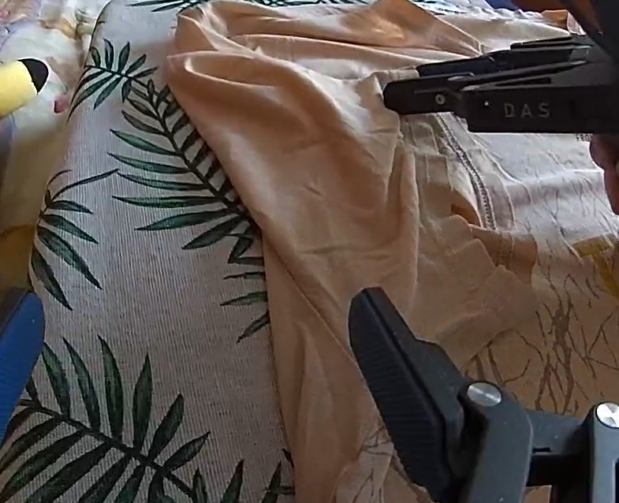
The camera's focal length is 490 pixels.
[request] Can the camera see the palm-leaf cover right now? (yes/no)
[reply] yes
[request] Could you check if the spot at x=384, y=145 is closer to the camera than 10 cm? (yes/no)
[reply] no
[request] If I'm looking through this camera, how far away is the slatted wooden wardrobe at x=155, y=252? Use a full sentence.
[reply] I don't see any slatted wooden wardrobe in this image.
